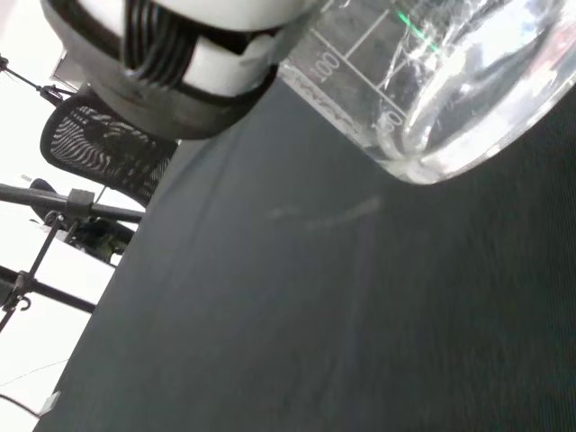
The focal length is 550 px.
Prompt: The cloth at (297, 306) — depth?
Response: 234 mm

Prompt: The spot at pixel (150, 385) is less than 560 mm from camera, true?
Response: yes

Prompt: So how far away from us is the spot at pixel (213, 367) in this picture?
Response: 271 mm

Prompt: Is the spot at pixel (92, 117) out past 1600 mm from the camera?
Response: yes

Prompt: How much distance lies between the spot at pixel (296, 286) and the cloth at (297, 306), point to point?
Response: 13 mm

